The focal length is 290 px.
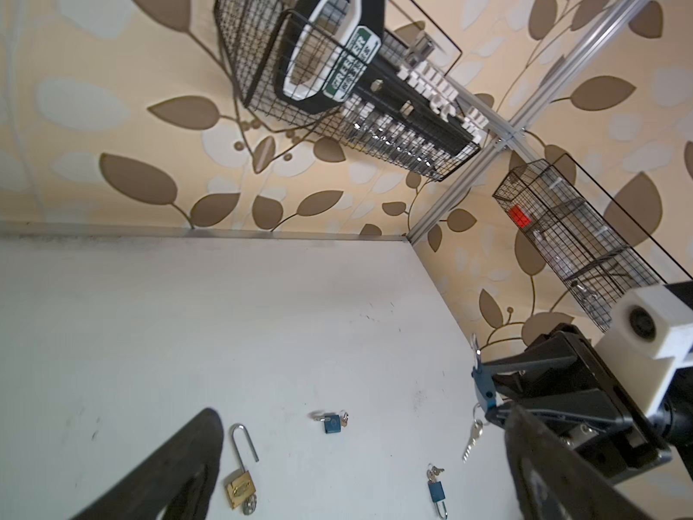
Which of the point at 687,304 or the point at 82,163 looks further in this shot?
the point at 82,163

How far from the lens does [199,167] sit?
0.497 m

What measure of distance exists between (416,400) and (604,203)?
1.936ft

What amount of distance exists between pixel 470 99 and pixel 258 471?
69.8 centimetres

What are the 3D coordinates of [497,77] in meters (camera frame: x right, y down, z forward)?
(0.331, -0.372, 0.608)

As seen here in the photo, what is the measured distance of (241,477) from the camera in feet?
1.239

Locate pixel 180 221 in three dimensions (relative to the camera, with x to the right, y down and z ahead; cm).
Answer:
(-30.9, -6.8, 56.5)

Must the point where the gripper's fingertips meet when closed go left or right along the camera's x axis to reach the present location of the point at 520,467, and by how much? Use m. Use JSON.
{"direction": "right", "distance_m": 0.046}

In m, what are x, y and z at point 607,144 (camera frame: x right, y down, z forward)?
(0.596, -0.246, 0.616)

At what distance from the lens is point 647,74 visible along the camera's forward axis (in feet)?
1.855

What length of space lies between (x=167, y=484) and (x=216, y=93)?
460 millimetres

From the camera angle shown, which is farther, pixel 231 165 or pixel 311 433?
pixel 231 165

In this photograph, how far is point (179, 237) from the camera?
0.562m

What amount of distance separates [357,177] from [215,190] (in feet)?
0.993

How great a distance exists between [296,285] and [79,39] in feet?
1.432

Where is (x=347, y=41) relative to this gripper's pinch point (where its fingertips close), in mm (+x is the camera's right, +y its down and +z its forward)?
(-4, -249, 188)

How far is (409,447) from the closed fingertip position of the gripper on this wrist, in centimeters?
52.6

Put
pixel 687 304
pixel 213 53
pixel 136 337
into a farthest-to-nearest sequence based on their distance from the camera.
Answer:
pixel 136 337, pixel 213 53, pixel 687 304

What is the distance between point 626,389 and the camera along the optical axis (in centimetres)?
20.0

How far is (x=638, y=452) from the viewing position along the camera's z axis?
0.589 feet

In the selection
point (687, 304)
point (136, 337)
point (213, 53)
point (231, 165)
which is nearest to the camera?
point (687, 304)

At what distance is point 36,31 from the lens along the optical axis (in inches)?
12.32

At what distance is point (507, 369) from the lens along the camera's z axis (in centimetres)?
21.2

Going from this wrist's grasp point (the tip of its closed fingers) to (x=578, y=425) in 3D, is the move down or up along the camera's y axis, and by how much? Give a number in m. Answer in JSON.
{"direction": "down", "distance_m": 0.060}

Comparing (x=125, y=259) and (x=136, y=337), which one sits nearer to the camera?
(x=136, y=337)

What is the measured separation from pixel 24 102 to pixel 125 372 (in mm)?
315

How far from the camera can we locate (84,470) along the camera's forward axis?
327 millimetres
